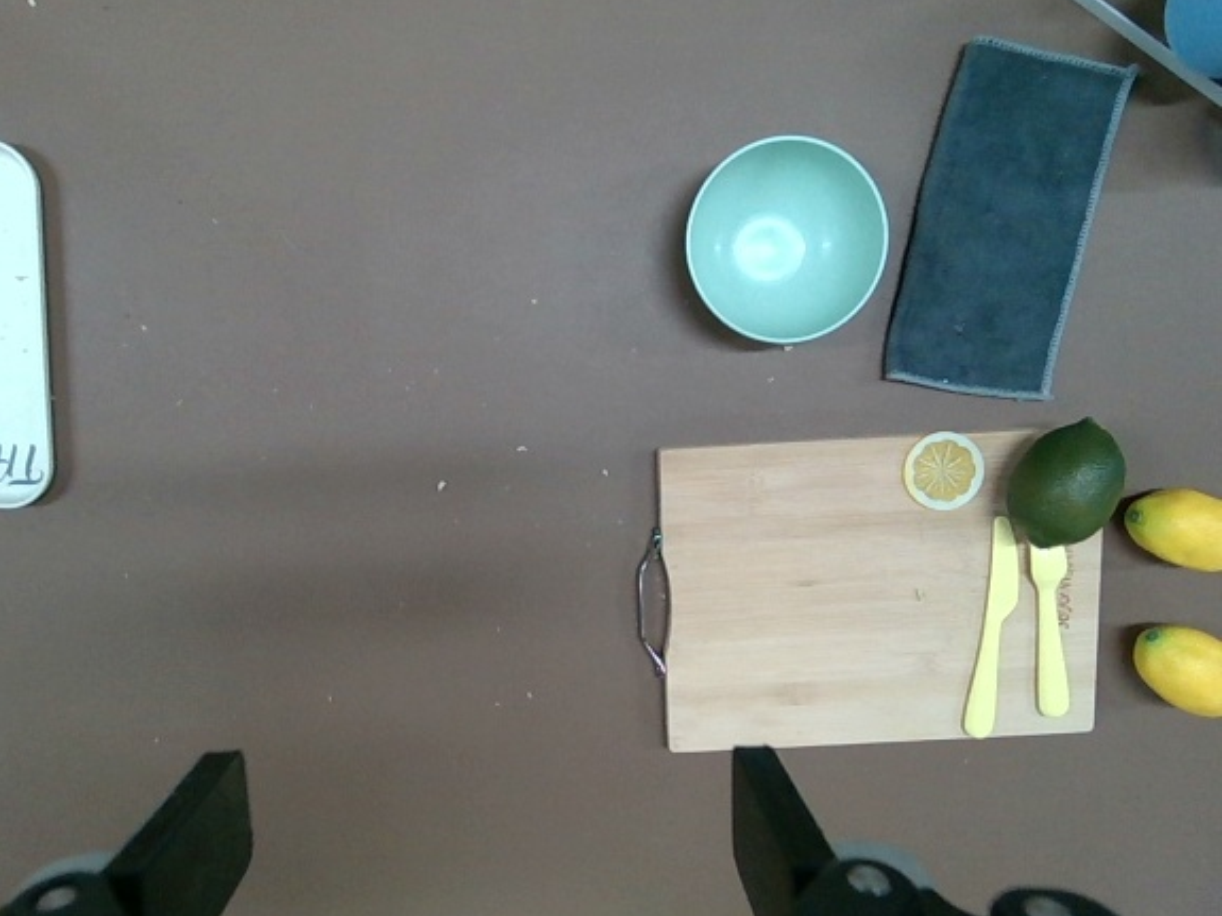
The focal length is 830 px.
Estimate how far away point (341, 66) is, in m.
0.575
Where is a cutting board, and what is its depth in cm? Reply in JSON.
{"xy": [827, 598], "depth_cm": 61.2}
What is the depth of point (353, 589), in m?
0.629
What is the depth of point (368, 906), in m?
0.668
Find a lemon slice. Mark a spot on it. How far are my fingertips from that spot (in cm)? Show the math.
Where the fingertips would meet: at (492, 761), depth ≈ 16.4 cm
Lemon slice: at (946, 464), depth ≈ 59.5 cm
Ahead = object depth − fingertip depth = 59.5 − 16.4 = 43.1 cm
Right of the fingertips ≈ 30.2 cm
Down from the fingertips ≈ -5.8 cm
Straight-line distance = √(ahead² + right² + down²) = √(43.1² + 30.2² + (-5.8)²) = 52.9 cm
